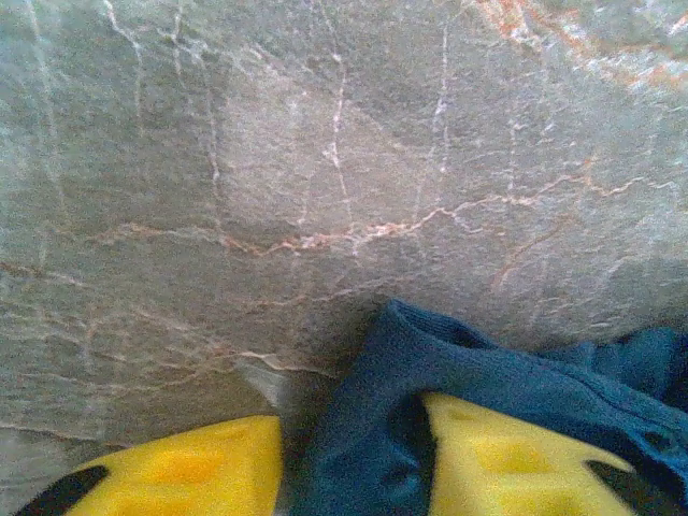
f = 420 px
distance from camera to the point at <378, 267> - 3.5 inches
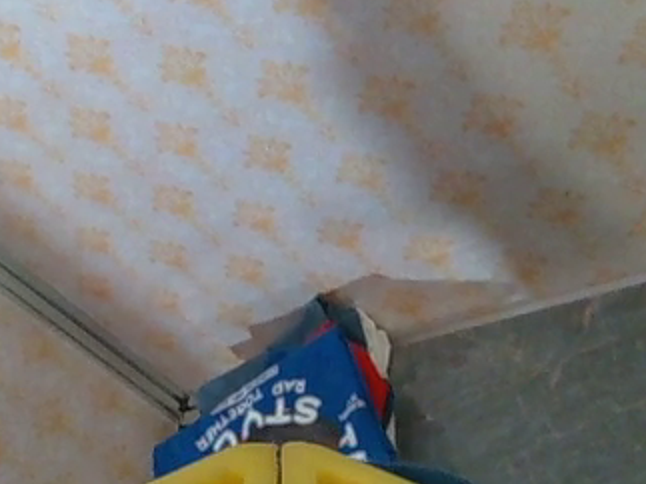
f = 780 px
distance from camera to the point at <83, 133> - 31.5 inches
